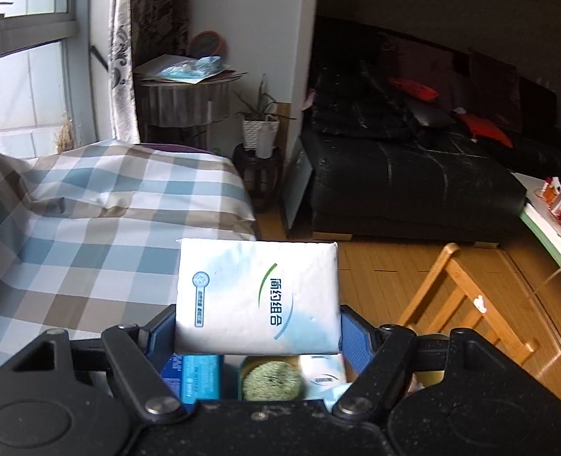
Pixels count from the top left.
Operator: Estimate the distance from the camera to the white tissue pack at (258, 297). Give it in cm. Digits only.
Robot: 11.9
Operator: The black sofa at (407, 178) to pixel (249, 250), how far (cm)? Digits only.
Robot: 106.2
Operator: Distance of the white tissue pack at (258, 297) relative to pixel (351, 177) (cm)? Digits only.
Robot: 97.9
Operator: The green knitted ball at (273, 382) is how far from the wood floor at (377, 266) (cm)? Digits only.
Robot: 91.6
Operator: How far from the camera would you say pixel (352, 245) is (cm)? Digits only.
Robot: 123.8
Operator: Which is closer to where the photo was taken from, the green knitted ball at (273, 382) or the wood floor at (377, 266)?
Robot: green knitted ball
